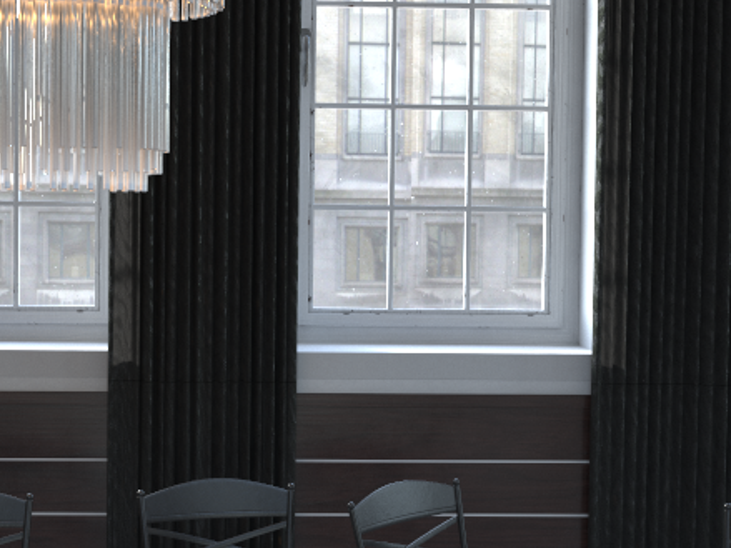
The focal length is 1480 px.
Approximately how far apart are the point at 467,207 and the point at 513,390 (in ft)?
2.25

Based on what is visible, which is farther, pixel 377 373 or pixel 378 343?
pixel 378 343

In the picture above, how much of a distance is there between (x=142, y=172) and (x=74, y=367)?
193 cm

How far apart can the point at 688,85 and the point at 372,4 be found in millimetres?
1083

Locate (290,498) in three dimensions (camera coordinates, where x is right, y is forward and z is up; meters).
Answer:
(-0.20, 3.84, -0.59)

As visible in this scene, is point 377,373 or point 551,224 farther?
point 551,224

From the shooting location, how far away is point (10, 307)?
492 cm

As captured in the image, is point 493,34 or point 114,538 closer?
point 114,538

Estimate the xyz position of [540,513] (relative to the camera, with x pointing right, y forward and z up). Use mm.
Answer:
(560, 4797, -773)

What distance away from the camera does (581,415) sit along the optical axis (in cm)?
480

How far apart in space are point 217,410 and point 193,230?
57cm

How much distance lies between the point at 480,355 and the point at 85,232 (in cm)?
139

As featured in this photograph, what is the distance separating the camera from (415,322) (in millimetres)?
5065

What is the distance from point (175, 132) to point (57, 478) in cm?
116

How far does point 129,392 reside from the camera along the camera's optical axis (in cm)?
459

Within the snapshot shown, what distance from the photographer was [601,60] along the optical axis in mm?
4681

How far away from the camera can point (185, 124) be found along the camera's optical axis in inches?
180

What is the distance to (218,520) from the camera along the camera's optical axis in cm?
462

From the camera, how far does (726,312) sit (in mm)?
4735

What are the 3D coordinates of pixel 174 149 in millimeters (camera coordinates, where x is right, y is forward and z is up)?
(-594, 4543, 387)

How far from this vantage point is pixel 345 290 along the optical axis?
507cm
